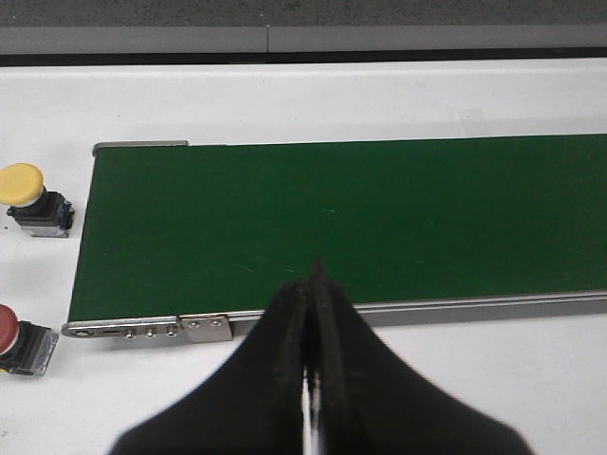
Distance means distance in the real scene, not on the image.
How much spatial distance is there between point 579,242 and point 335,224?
19.9 cm

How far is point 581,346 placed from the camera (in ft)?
1.339

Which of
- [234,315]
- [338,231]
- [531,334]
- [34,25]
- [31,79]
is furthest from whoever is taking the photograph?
[31,79]

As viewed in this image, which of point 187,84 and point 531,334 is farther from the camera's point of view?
point 187,84

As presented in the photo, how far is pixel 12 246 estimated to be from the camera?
0.419 m

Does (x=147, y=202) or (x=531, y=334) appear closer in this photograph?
(x=147, y=202)

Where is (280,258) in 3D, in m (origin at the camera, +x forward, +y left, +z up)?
(0.359, 0.019, -0.040)

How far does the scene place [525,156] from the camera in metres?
0.420

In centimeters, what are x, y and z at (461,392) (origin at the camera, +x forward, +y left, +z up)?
(38.4, -12.9, -15.3)

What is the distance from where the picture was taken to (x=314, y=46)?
0.545m

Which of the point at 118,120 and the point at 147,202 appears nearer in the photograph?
the point at 147,202

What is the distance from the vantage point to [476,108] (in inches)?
21.07

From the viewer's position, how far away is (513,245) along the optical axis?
0.375 m

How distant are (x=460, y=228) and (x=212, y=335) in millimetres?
217

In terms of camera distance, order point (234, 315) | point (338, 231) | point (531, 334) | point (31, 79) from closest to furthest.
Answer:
point (234, 315) → point (338, 231) → point (531, 334) → point (31, 79)

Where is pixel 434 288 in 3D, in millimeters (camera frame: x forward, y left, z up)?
(353, -99, -62)

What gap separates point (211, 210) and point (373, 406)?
0.325m

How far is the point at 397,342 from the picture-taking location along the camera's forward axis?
0.400 meters

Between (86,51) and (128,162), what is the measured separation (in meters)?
0.213

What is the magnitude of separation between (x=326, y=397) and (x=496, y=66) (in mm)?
580

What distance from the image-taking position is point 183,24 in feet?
1.591

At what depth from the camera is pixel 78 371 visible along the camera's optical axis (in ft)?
1.228

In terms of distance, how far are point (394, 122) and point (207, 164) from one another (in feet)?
0.743
